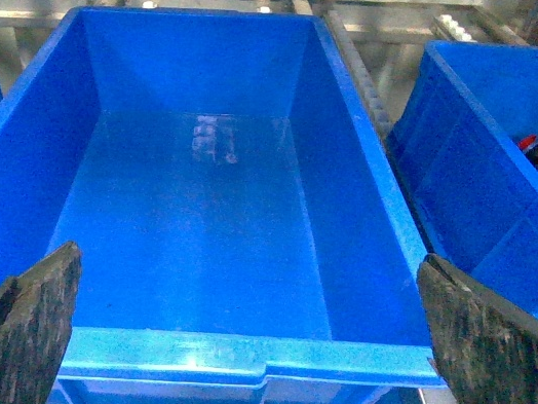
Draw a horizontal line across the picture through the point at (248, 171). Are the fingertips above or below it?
below
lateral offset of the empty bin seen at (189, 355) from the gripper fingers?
left: 0.7 inches
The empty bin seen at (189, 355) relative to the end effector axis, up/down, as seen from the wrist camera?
down: 4.5 inches
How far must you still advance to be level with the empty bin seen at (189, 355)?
2.1 inches
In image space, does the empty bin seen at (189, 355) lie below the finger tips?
yes
